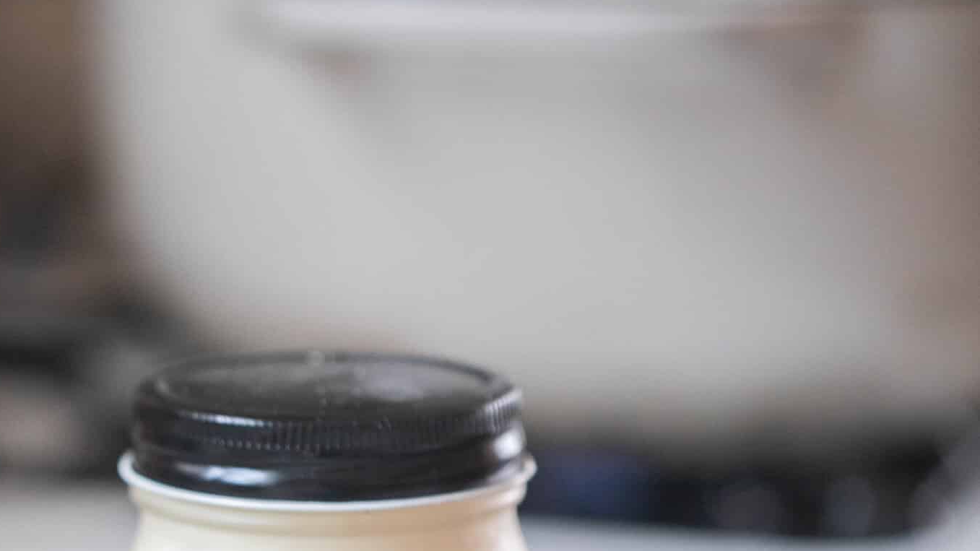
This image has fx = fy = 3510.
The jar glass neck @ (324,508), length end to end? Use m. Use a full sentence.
In real life, the jar glass neck @ (324,508) is about 0.082 m long.
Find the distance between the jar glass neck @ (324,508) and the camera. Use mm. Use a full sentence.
From the viewpoint of this photo, the jar glass neck @ (324,508) is 747 mm away.
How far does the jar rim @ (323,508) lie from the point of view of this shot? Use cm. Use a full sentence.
From the viewpoint of this photo, the jar rim @ (323,508) is 74.7 cm away.
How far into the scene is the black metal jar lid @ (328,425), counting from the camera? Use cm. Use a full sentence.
The black metal jar lid @ (328,425) has a depth from the camera of 74.8 cm.
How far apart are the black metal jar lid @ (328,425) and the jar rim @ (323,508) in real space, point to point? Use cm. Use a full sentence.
The distance separating the black metal jar lid @ (328,425) and the jar rim @ (323,508) is roughly 1.8 cm.
